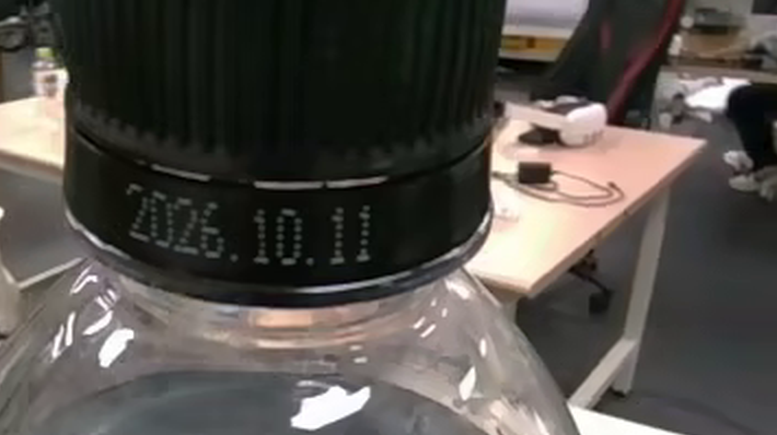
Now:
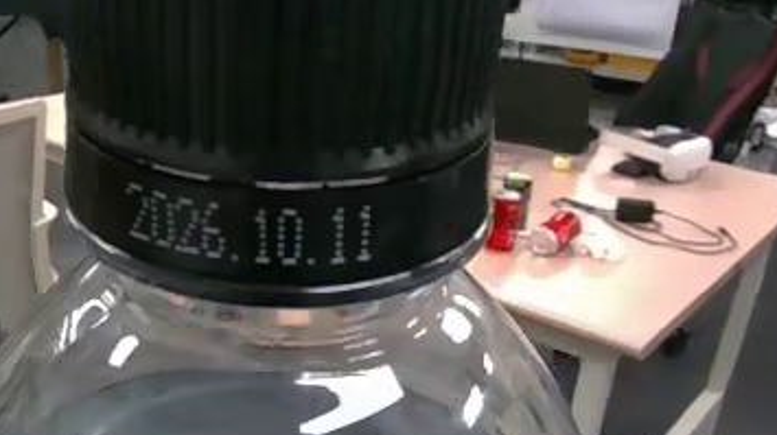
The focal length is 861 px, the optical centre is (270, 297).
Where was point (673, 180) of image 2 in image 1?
[571, 144]
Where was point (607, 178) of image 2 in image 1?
[512, 146]
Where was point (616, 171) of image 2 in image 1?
[521, 140]
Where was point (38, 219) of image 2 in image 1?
out of view
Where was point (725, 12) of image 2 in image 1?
out of view
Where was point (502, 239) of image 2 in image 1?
hidden
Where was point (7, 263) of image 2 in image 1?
out of view
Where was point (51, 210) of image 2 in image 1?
out of view
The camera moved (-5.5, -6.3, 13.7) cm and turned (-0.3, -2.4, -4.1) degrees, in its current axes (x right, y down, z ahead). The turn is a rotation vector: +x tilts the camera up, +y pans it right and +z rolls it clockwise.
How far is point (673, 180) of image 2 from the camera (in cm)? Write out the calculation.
In image 1: (571, 144)
Lens distortion: small
Without the rotation = (571, 144) rotated by (0.3, 2.4, 4.1) degrees = (623, 160)
Parallax in x = 623 - 673 = -50 px
Pixels from centre = 623 - 270 = 353 px
Depth = (focal length * move right - pixels from centre * move ahead) / parallax = (861 * (-5.5) - 353 * 13.7) / (-50) = (-4735.5 - 4836.1) / (-50) = -9571.6 / (-50) = 191.4 cm
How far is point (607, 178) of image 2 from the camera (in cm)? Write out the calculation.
In image 1: (512, 146)
Lens distortion: small
Without the rotation = (512, 146) rotated by (0.3, 2.4, 4.1) degrees = (562, 159)
Parallax in x = 562 - 607 = -45 px
Pixels from centre = 562 - 270 = 292 px
Depth = (focal length * move right - pixels from centre * move ahead) / parallax = (861 * (-5.5) - 292 * 13.7) / (-45) = (-4735.5 - 4000.4) / (-45) = -8735.9 / (-45) = 194.1 cm
